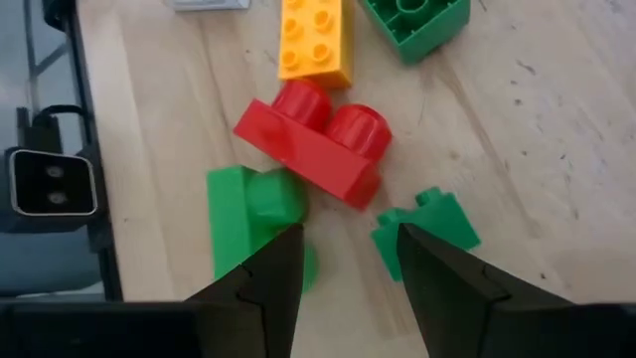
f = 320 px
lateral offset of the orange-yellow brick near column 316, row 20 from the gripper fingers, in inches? Left 0.5 in
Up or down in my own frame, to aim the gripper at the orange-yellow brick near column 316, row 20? Up
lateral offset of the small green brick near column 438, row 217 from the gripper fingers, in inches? Right 1.3 in
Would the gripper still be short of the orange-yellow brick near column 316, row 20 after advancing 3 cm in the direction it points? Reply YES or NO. YES
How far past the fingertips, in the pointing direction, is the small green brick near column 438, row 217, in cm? 0.7 cm
